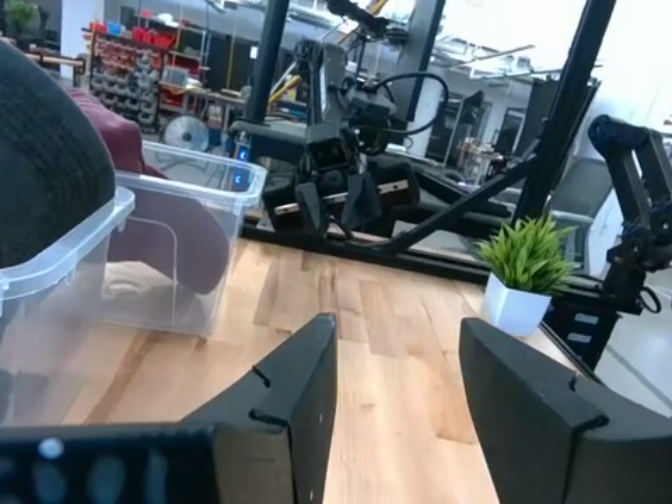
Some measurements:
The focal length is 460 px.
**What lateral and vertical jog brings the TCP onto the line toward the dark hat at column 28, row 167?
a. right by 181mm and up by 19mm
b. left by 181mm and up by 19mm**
b. left by 181mm and up by 19mm

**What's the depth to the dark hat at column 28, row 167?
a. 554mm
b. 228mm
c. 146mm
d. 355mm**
b. 228mm

